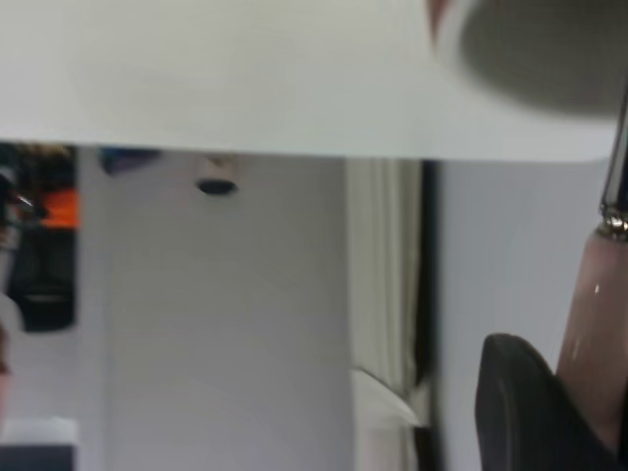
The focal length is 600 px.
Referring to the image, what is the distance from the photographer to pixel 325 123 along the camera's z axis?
469mm

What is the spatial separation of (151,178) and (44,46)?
1171mm

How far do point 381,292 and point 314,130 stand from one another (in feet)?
2.68

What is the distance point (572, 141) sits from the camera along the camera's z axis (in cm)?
53.6

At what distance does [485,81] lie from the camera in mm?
366

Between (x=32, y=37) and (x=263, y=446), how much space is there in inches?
52.09

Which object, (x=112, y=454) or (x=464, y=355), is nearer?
(x=464, y=355)

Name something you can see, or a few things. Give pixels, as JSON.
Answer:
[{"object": "pink handle", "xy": [593, 315]}]

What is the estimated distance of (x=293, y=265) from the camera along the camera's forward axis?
4.890 ft

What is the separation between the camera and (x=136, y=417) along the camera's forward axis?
57.36 inches

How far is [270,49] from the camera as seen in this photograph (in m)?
0.32

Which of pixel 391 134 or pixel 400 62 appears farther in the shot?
pixel 391 134

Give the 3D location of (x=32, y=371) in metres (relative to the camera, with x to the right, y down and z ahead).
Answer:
(-0.977, 0.438, 2.062)

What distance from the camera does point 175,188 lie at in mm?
1463

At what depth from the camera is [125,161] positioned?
145.1cm

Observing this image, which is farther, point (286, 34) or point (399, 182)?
point (399, 182)

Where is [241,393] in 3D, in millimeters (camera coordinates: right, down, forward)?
(-193, 372, 1478)

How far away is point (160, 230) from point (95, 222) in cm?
15.2
